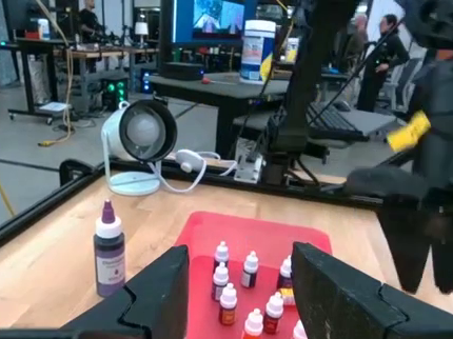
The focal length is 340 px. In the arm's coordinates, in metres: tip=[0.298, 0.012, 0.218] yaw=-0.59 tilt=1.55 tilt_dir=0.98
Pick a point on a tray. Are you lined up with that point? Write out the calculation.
Tray: pixel (205, 337)
Going straight down, the gripper lands: below the image
Gap right in the image: about 0.010 m
Gap up in the image: about 0.188 m
Image right, in the arm's axes = (cos(yaw), sin(yaw)) = (cos(-0.59), sin(-0.59)) = (0.831, -0.556)
Image up, in the arm's axes = (-sin(yaw), cos(yaw)) = (0.556, 0.831)
Move = gap right * image right + gap up * image up = 0.010 * (0.831, -0.556) + 0.188 * (0.556, 0.831) = (0.113, 0.151) m
New position = tip + move = (0.298, 0.012) + (0.113, 0.151) = (0.411, 0.163) m
Length of the move = sqrt(0.113^2 + 0.151^2) = 0.189 m
Lined up (within 0.02 m)? 0.189 >= 0.02, so no
